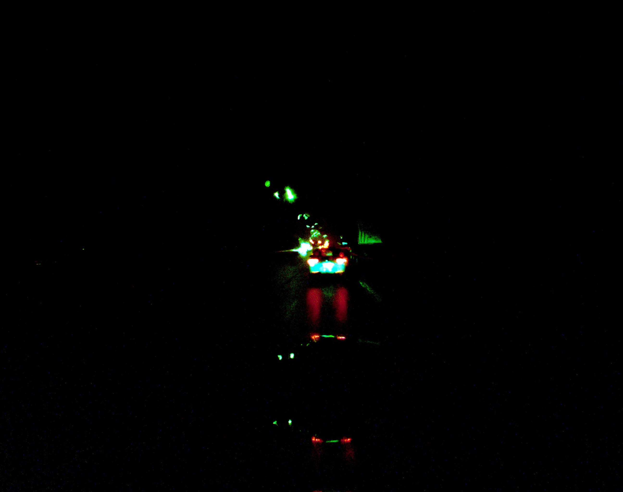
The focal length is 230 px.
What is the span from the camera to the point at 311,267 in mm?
9956

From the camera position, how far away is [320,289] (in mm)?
9803

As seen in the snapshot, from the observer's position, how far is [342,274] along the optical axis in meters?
9.87

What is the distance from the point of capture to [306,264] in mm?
9990

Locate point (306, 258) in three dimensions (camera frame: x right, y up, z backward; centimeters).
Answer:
(-40, -58, -1008)

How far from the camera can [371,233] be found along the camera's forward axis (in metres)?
21.3

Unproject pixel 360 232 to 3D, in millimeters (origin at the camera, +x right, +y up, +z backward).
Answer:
(4112, 1056, -21341)

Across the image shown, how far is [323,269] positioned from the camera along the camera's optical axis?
9861mm

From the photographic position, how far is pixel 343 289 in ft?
27.1

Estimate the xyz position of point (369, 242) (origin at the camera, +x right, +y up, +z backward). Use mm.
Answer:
(4847, 163, -21286)

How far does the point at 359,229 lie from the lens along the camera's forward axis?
70.1 ft

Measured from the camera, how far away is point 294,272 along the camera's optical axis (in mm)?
13635

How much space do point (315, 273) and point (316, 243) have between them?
5209cm

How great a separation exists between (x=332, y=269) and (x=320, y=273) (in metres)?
0.53
